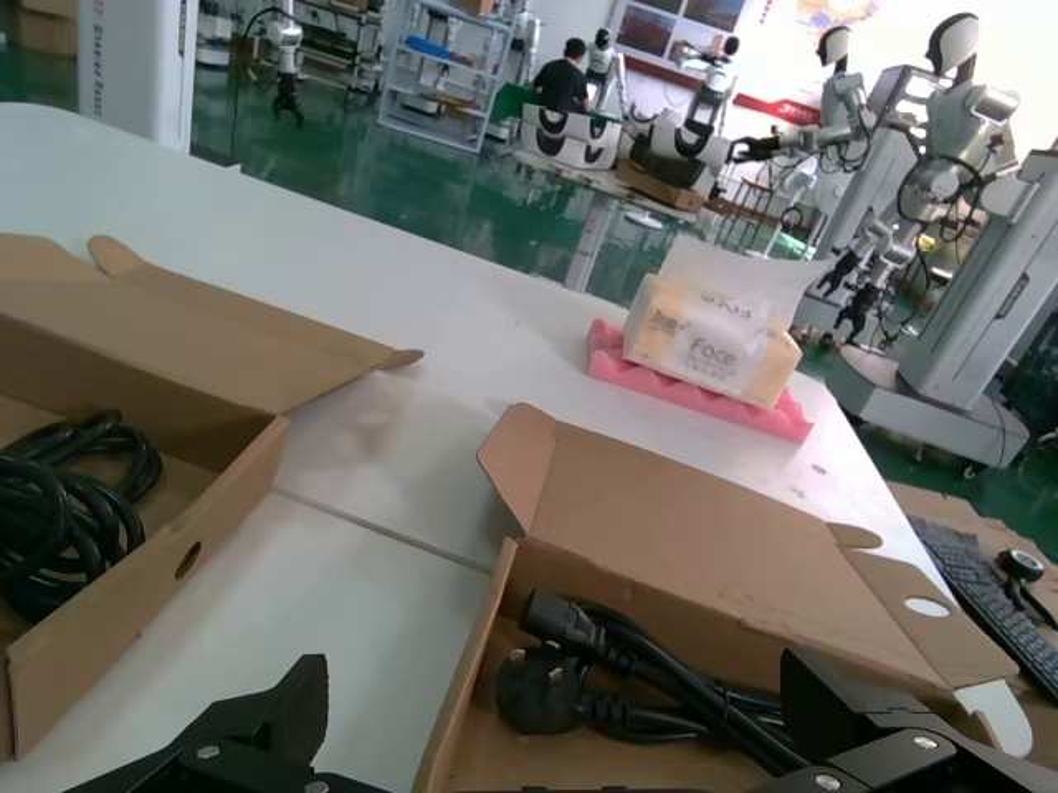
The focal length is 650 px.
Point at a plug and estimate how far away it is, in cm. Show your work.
Location: (538, 681)
Opposite edges: (536, 648), (539, 734)
Apparent size = √((539 − 536)² + (734 − 648)²) = 86 px
True size ≈ 3.8 cm
Depth = focal length × true size ÷ apparent size = 650 × 3.8 ÷ 86 = 28.7 cm
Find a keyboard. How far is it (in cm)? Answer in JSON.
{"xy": [971, 577], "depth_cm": 124.6}
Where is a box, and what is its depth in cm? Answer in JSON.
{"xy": [204, 367], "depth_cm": 39.1}
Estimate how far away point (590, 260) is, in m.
2.16
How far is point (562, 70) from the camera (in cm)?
521.3
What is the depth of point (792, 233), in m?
4.82
